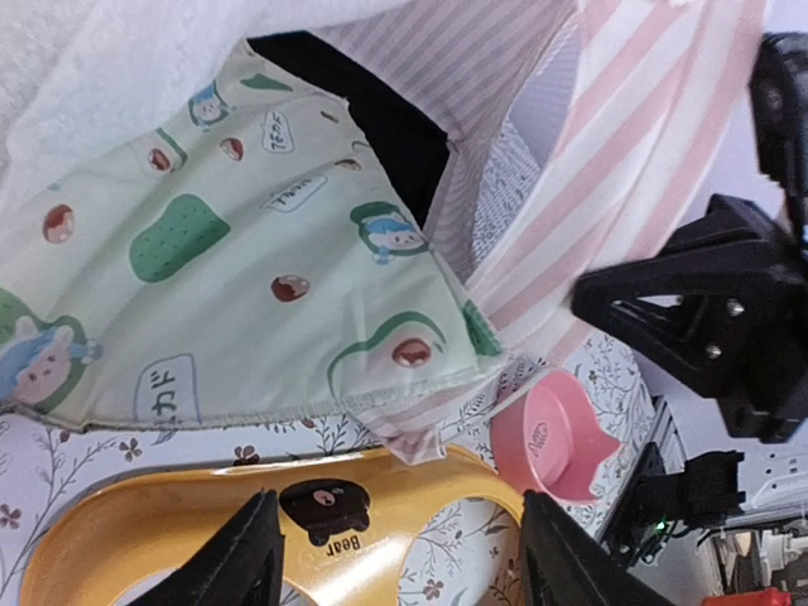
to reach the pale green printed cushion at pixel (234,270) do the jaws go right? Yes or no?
no
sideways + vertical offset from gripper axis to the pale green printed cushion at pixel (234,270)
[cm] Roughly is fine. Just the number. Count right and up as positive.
[-7, 3]
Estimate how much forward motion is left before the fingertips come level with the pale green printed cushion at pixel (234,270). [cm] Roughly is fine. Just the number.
9
